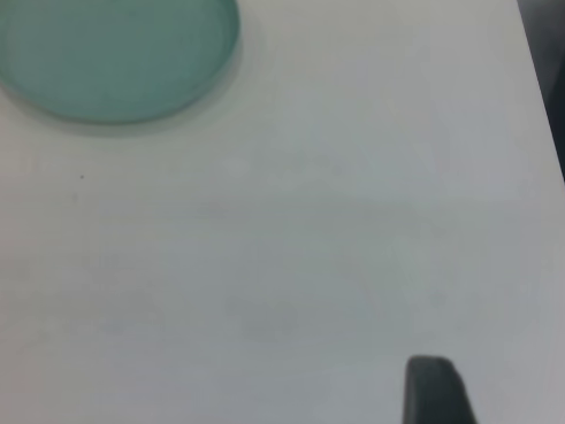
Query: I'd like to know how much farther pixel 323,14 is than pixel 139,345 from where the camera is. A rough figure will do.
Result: Looks like 7 inches.
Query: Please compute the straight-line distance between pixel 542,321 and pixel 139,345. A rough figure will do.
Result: Looks like 11 inches.
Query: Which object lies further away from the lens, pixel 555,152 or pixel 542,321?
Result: It would be pixel 555,152.
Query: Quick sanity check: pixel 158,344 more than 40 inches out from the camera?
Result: No
